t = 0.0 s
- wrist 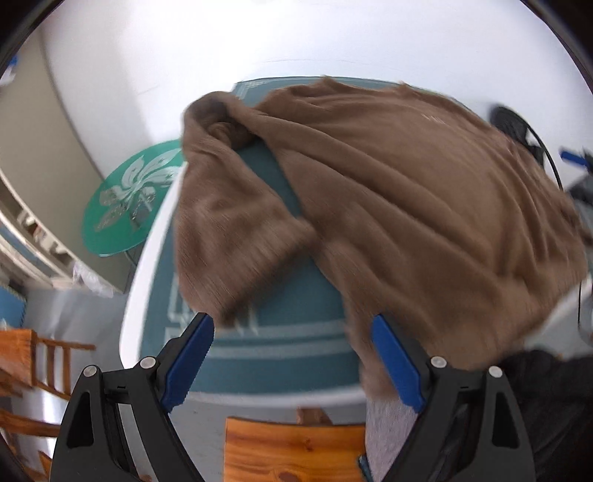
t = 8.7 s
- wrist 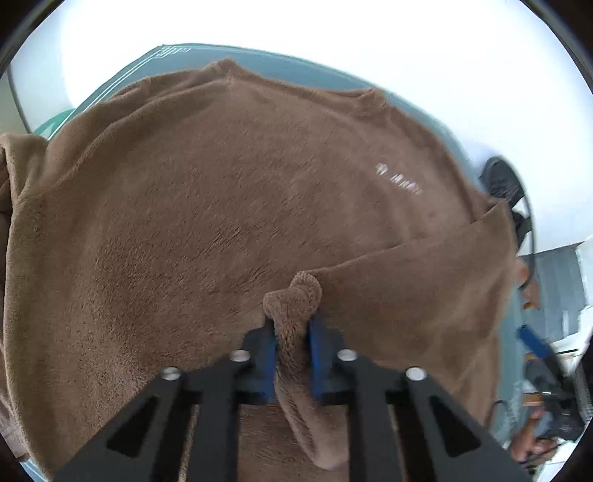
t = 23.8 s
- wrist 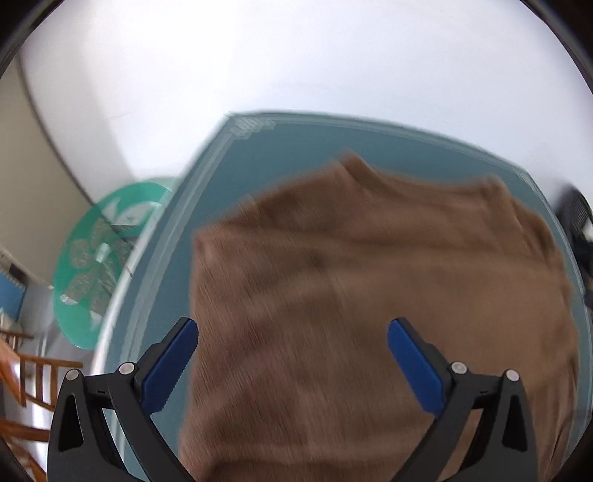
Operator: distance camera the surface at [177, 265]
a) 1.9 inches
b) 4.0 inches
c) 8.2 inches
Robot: c
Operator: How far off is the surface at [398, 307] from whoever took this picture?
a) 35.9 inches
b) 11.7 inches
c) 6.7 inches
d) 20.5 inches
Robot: c
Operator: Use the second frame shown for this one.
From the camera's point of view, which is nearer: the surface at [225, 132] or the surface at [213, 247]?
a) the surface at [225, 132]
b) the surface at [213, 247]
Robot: b
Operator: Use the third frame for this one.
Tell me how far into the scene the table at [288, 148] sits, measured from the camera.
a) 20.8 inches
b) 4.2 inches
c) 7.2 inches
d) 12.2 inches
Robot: d
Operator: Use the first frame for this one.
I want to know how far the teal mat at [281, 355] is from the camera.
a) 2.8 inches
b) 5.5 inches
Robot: b
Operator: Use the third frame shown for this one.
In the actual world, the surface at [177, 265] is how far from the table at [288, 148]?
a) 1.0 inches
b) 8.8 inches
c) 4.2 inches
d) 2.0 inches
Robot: b
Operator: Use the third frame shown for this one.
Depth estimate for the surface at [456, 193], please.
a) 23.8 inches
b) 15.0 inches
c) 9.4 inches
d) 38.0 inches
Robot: c
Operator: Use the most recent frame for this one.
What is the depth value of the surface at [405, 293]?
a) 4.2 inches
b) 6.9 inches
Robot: b
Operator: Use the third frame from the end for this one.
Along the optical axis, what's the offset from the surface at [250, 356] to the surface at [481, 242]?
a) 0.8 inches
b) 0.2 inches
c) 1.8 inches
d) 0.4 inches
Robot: a
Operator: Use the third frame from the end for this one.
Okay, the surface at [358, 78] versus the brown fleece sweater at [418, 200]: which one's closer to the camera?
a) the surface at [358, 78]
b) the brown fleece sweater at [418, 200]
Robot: b
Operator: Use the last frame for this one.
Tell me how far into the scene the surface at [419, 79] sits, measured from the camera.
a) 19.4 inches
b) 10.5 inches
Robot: b
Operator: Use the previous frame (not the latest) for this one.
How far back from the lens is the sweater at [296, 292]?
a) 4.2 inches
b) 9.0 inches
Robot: a
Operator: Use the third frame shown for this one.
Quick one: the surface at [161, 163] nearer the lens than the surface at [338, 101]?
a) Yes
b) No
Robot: b
